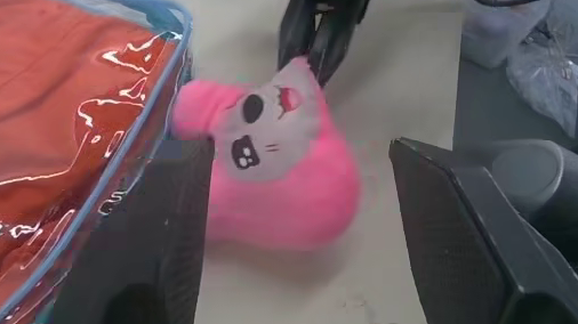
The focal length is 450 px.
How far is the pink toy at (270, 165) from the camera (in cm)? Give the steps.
Physical size ~ 7.8 cm
Edges: (245, 89), (297, 248)
Size in the image = sqrt((297 - 245)**2 + (248 - 89)**2) = 167 px
Distance = focal length * physical size / size in the image = 450 * 7.8 / 167 = 21.0 cm
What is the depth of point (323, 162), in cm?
19.6
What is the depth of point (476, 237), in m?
0.065
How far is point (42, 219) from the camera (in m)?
0.188
